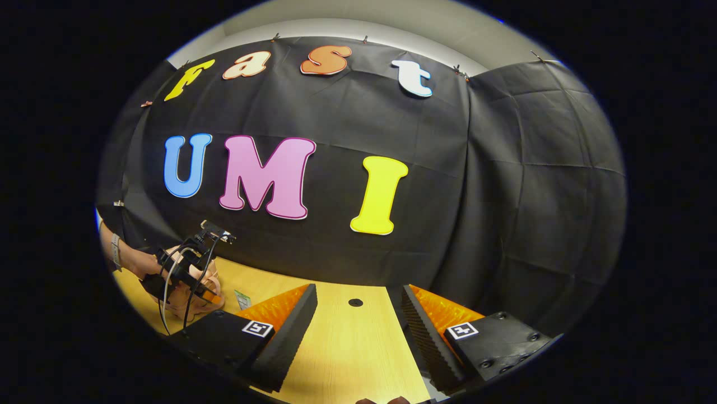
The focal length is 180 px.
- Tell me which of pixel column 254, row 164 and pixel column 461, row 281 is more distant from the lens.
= pixel column 461, row 281
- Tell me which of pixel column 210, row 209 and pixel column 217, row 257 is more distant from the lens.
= pixel column 217, row 257
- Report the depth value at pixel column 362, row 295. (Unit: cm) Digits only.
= 63.5
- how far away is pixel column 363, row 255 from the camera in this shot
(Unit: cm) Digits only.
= 66.8
